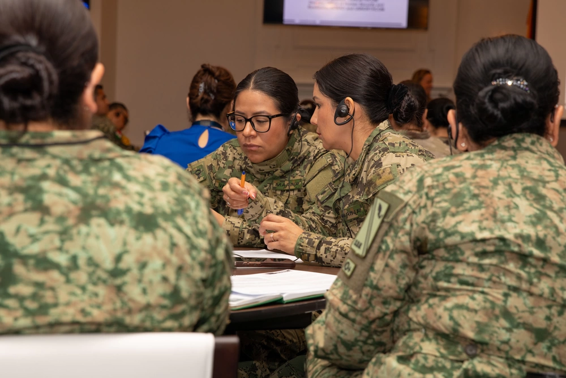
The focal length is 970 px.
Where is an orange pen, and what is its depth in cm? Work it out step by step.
Position in the image: (242, 186)
Edges: (240, 215), (243, 170)
Size in pixels = √((243 − 240)² + (215 − 170)²) = 45 px
Real size ≈ 12.6 cm
Depth = focal length × real size / size in pixels = 970 × 12.6 / 45 = 271.6 cm
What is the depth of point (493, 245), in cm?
182.4
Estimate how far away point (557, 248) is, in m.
1.838
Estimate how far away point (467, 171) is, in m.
1.870
